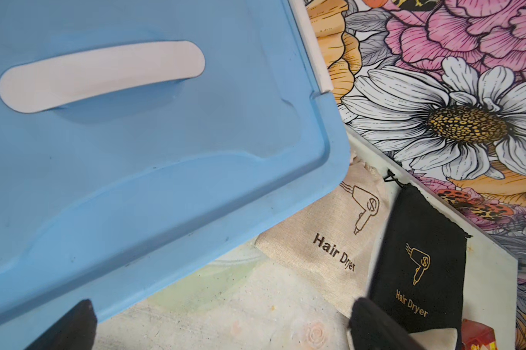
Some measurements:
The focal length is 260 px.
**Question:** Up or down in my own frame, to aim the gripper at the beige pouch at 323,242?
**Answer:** down

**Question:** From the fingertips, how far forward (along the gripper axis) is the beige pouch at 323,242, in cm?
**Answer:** ~20 centimeters

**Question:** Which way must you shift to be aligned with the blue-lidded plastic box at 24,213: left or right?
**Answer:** left

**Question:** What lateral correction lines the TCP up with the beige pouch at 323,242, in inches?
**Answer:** 5 inches to the right

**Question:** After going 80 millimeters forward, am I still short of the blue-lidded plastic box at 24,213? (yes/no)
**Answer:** no

